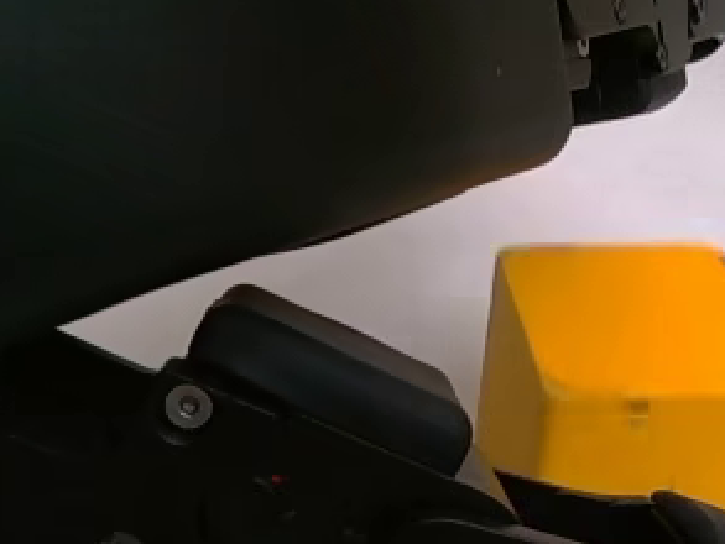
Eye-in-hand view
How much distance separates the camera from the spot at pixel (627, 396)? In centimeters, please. Maybe 14.9 cm.
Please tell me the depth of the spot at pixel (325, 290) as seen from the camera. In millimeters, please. The spot at pixel (325, 290) sits about 260 mm away.
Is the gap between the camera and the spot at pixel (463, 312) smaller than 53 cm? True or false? true
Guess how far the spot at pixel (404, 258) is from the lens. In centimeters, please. The depth is 27.4 cm.
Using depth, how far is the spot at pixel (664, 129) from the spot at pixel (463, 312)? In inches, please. roughly 5.0 in
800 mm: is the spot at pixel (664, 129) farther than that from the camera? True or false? false
